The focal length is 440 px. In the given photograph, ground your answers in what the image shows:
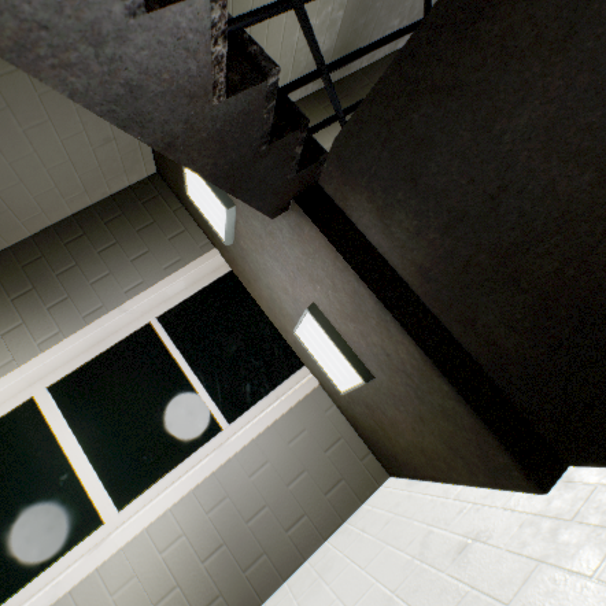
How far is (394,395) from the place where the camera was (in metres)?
2.31

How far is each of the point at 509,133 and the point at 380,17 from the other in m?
3.33

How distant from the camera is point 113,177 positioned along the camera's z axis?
3.33 m

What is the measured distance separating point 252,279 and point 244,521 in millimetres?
1574

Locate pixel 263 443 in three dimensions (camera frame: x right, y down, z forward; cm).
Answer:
(-27, 94, 313)

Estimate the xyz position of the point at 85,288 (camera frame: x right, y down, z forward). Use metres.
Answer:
(-1.62, -0.12, 3.22)

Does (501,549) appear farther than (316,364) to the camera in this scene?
No

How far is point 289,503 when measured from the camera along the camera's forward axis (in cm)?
304

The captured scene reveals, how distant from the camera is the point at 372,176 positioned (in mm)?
1651

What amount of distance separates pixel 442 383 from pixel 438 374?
0.14 feet

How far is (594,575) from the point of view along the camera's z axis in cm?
126

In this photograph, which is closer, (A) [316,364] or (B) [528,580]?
(B) [528,580]

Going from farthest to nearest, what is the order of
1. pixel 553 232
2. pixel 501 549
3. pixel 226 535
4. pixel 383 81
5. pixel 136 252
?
pixel 136 252 → pixel 226 535 → pixel 501 549 → pixel 383 81 → pixel 553 232

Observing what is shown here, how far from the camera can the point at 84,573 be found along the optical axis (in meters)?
2.71

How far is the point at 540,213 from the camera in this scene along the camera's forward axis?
4.51 feet

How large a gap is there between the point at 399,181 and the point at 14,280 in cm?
294

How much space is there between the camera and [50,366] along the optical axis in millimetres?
3081

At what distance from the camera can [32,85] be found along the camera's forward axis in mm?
2249

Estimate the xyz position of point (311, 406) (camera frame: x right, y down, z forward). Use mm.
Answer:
(59, 723, 3259)

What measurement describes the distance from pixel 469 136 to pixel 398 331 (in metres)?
0.82

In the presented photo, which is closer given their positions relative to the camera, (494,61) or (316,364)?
(494,61)

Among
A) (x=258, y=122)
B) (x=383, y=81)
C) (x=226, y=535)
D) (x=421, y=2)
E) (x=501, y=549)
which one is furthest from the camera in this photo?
(x=421, y=2)

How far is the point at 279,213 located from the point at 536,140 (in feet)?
3.46
